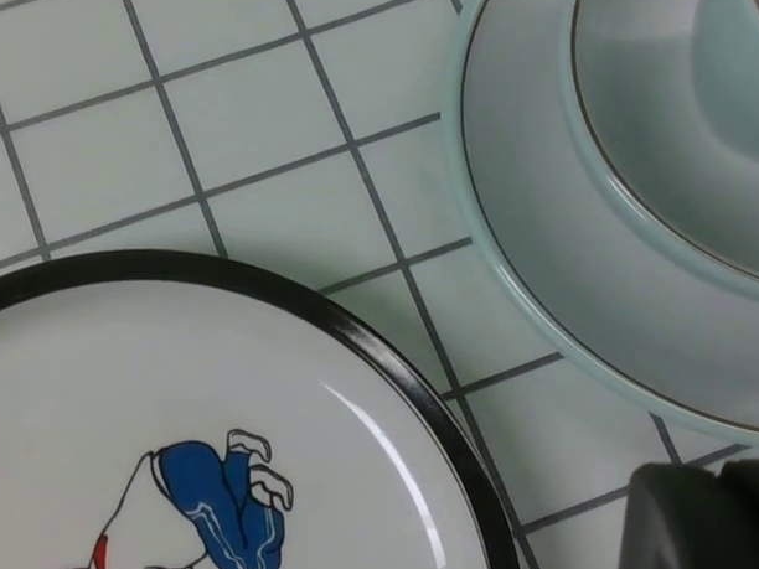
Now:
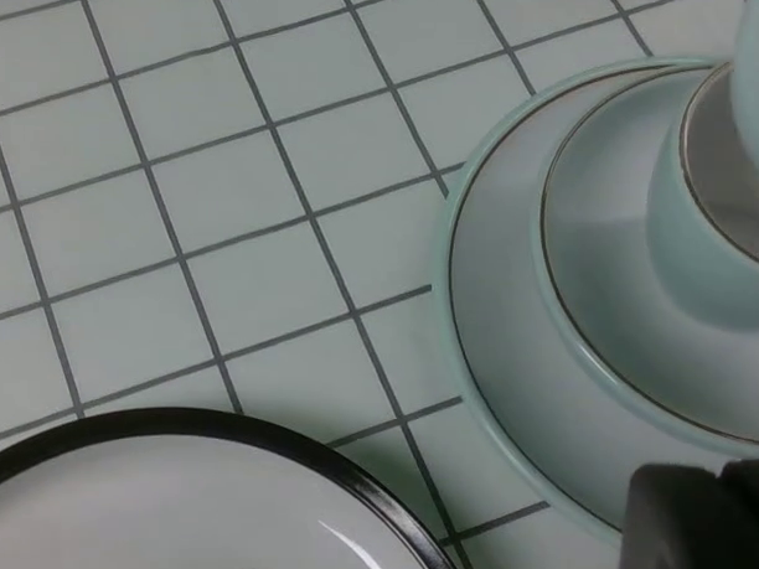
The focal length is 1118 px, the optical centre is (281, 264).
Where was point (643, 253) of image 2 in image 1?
[682, 77]
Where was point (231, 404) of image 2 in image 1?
[213, 246]
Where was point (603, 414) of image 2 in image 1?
[629, 259]
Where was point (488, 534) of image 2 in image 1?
[495, 388]
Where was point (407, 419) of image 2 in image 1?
[409, 263]
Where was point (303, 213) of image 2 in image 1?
[295, 31]
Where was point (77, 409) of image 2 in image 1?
[42, 251]
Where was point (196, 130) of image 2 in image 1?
out of view
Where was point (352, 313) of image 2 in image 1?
[350, 144]
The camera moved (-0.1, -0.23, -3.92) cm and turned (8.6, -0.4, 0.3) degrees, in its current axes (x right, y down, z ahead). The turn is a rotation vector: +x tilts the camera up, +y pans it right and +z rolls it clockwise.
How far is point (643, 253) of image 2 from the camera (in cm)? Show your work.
Same point in image 1: (682, 77)
Lens distortion: small
Without the rotation = (682, 77) rotated by (-8.6, 0.4, -0.3) degrees = (685, 244)
Disparity in x = 685 − 643 = 42 px
Pixels from centre = 685 − 281 = 404 px
Depth = (focal length × move right − pixels from centre × move ahead) / disparity = (1118 × (-0.1) − 404 × (-3.92)) / 42 = (-111.8 − (-1583.68)) / 42 = 1471.88 / 42 = 35.0 cm
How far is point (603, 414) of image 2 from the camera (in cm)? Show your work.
Same point in image 1: (629, 259)
Lens distortion: small
Without the rotation = (629, 259) rotated by (-8.6, 0.4, -0.3) degrees = (642, 426)
Disparity in x = 642 − 603 = 39 px
Pixels from centre = 642 − 281 = 361 px
Depth = (focal length × move right − pixels from centre × move ahead) / disparity = (1118 × (-0.1) − 361 × (-3.92)) / 39 = (-111.8 − (-1415.12)) / 39 = 1303.32 / 39 = 33.4 cm
